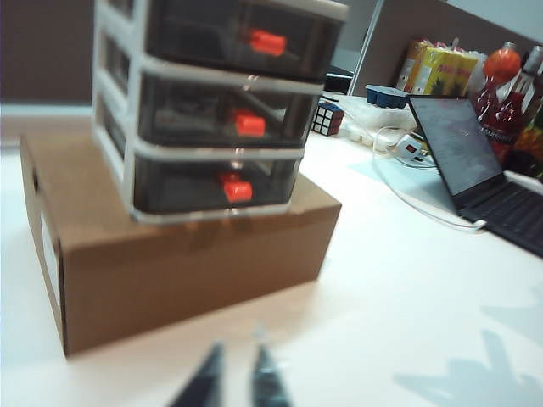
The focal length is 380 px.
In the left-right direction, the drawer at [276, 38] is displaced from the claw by 6 millimeters right.
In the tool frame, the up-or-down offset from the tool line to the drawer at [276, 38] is 52 millimeters up.
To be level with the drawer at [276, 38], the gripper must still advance 208 millimeters.
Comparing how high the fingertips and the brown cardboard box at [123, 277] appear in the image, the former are lower.
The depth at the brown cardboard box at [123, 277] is 264 millimeters.
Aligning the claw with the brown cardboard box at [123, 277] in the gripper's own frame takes 98 millimeters left and 92 millimeters down.
